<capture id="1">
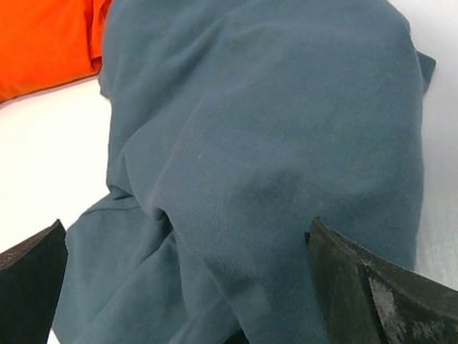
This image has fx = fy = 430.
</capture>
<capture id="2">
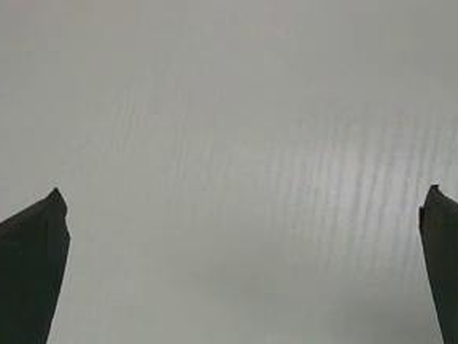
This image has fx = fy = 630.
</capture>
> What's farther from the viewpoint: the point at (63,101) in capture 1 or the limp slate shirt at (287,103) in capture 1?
Of the point at (63,101) in capture 1 and the limp slate shirt at (287,103) in capture 1, the more distant from the viewpoint is the point at (63,101) in capture 1.
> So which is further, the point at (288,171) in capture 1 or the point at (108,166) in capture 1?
Between the point at (288,171) in capture 1 and the point at (108,166) in capture 1, the greater distance from the camera belongs to the point at (108,166) in capture 1.
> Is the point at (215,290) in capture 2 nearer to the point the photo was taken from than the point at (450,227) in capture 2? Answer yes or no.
No.
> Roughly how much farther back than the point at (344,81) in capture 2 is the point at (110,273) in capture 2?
The distance from the camera to the point at (110,273) in capture 2 exceeds that to the point at (344,81) in capture 2 by 5.7 cm.
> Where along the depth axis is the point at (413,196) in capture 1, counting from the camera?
Along the camera's viewing axis, the point at (413,196) in capture 1 is 16.6 cm out.
